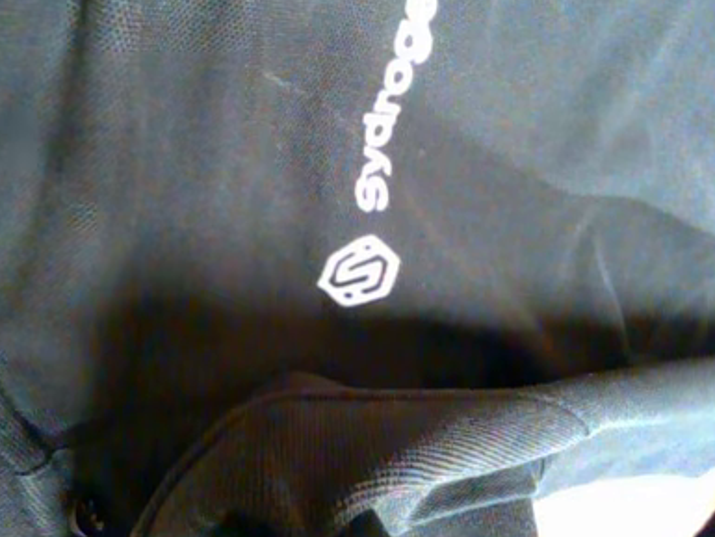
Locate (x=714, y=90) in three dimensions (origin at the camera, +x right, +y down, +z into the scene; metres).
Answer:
(0.135, -0.068, 0.241)

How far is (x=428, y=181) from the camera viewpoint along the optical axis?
17.6cm

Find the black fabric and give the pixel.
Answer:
[324, 472]

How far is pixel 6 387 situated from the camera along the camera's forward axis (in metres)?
0.12

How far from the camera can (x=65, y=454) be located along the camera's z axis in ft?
0.44

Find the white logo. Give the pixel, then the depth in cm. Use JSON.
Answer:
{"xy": [361, 275], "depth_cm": 17.3}

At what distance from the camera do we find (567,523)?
35.4cm

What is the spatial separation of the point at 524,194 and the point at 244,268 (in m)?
0.10

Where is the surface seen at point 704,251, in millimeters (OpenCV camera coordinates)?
(158, -8, 289)

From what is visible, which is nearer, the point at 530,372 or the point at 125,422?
the point at 125,422

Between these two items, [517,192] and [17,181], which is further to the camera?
[517,192]

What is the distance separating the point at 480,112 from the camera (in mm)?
177

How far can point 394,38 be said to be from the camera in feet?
0.48

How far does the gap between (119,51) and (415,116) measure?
0.258 feet

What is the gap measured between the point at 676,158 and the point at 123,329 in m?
0.21

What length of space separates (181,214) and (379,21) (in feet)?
0.21

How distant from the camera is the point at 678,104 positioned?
23.1cm

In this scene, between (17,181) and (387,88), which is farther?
(387,88)

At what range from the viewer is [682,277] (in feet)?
0.95
